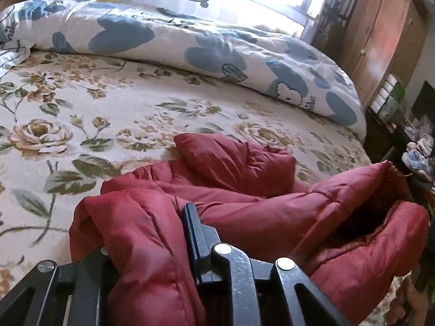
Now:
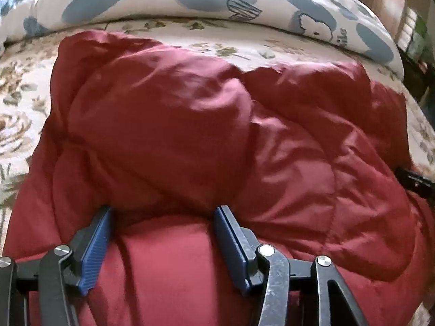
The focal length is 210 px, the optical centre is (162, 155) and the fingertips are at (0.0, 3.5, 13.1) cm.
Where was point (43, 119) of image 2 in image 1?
[83, 135]
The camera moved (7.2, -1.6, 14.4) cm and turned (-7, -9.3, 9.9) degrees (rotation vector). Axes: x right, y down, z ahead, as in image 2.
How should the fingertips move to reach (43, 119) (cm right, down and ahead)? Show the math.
In image 1: (83, 135)
Lens distortion: too large to triangulate
Depth by eye ≈ 27.0 cm
Right of the camera ≈ -17.5 cm
Down from the camera ≈ -5.2 cm
From the fingertips = (right, down, depth) - fingertips = (-17.5, -5.2, 27.0) - (0.0, 3.5, 13.1) = (-17.5, -8.7, 13.9) cm
Between the fingers? no
